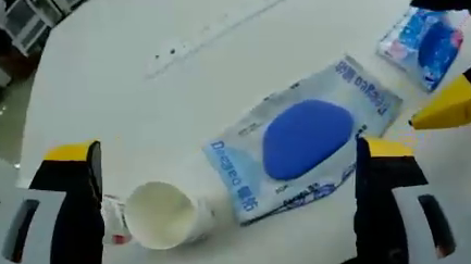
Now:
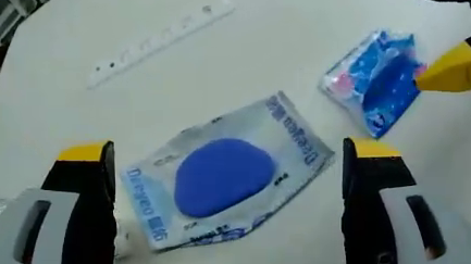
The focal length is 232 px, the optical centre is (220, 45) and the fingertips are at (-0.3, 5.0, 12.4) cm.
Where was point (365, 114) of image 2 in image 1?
[421, 69]
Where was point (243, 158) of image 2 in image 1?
[324, 116]
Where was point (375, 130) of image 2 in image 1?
[429, 84]
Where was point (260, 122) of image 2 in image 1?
[334, 83]
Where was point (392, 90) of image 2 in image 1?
[435, 53]
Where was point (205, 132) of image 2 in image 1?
[285, 97]
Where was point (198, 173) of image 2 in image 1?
[283, 136]
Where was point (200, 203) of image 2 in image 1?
[289, 165]
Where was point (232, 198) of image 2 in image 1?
[319, 155]
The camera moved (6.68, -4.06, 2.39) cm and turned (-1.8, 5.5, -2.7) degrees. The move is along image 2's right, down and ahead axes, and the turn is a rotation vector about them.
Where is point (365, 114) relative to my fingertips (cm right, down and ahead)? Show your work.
Same point in image 1: (421, 69)
Lens distortion: significant, but it mostly cancels in the depth
Without the rotation = (421, 69) rotated by (1.8, -5.5, 2.7) degrees = (383, 68)
Disparity in y = 68 - 114 = -46 px
Pixels from centre = 68 - 45 = 23 px
Depth = (focal length · move down - pixels from centre · move ahead) / disparity = (232 · (-4.06) - 23 · 2.39) / (-46) = (-941.92 - 54.97) / (-46) = -996.89 / (-46) = 21.7 cm
Right of the camera ≈ 16.5 cm
Down from the camera ≈ 7.8 cm
Offset = (right, down, depth) - fingertips = (16.5, 7.8, 21.7) - (-0.3, 5.0, 12.4) = (16.8, 2.8, 9.3) cm
Between the fingers? no
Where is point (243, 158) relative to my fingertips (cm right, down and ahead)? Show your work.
Same point in image 1: (324, 116)
Lens distortion: too large to triangulate
Estimated depth ≈ 22.1 cm
Right of the camera ≈ 2.3 cm
Down from the camera ≈ 11.7 cm
Offset = (right, down, depth) - fingertips = (2.3, 11.7, 22.1) - (-0.3, 5.0, 12.4) = (2.6, 6.7, 9.7) cm
Between the fingers? no
